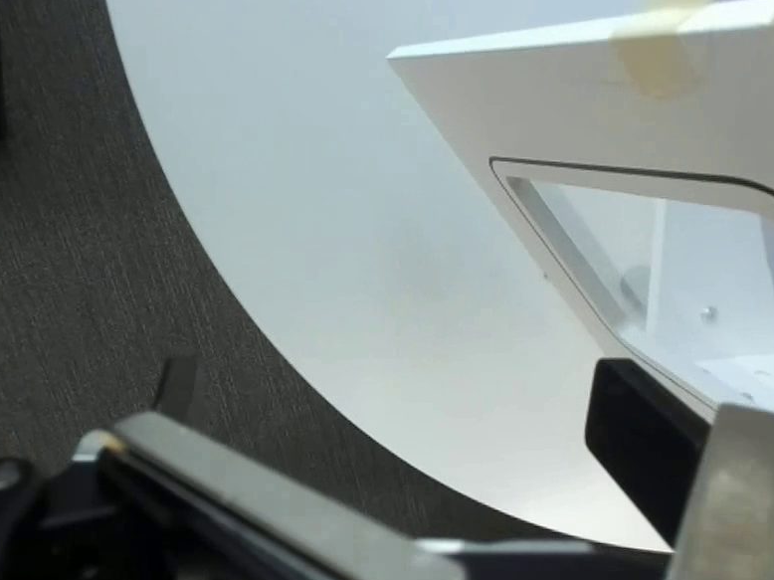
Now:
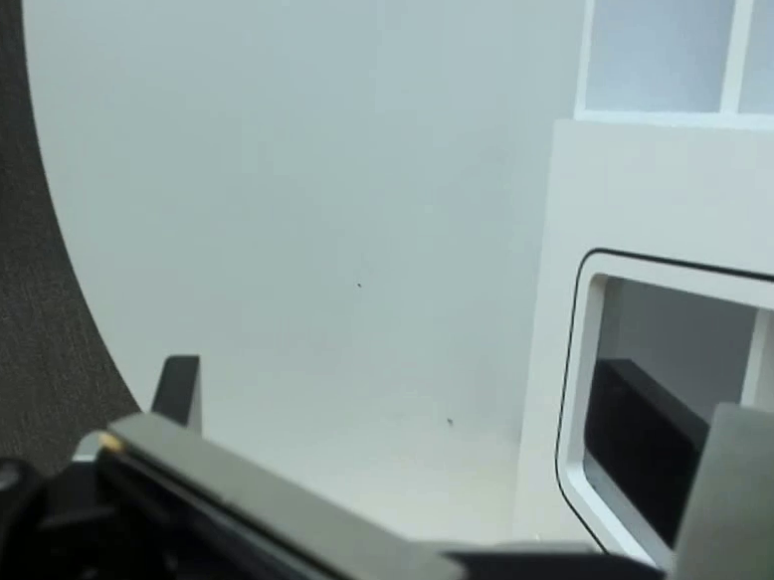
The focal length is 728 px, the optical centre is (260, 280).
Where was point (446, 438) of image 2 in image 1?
[545, 295]
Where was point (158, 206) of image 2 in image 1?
[237, 70]
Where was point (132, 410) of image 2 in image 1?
[181, 351]
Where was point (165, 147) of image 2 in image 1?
[241, 5]
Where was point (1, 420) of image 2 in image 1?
[52, 372]
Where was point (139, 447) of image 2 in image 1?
on the gripper
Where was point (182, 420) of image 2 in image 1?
on the gripper
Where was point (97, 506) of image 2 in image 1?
on the gripper
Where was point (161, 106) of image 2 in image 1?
out of view
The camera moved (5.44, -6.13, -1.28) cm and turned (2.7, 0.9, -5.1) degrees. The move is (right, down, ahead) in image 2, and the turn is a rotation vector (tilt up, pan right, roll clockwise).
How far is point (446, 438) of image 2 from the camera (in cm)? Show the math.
Same point in image 1: (545, 295)
Lens distortion: small
With the camera's turn undone = (545, 295) rotated by (-2.7, -0.9, 5.1) degrees = (529, 354)
Disparity in y = 354 − 438 = -84 px
Pixels from centre = 354 − 280 = 74 px
Depth = (focal length × move down − pixels from centre × move ahead) / disparity = (728 × (-6.13) − 74 × (-1.28)) / (-84) = (-4462.64 − (-94.72)) / (-84) = -4367.92 / (-84) = 52.0 cm
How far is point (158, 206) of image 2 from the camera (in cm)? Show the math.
Same point in image 1: (237, 70)
Lens distortion: small
With the camera's turn undone = (237, 70) rotated by (-2.7, -0.9, 5.1) degrees = (243, 105)
Disparity in y = 105 − 206 = -101 px
Pixels from centre = 105 − 280 = -175 px
Depth = (focal length × move down − pixels from centre × move ahead) / disparity = (728 × (-6.13) − (-175) × (-1.28)) / (-101) = (-4462.64 − 224) / (-101) = -4686.64 / (-101) = 46.4 cm
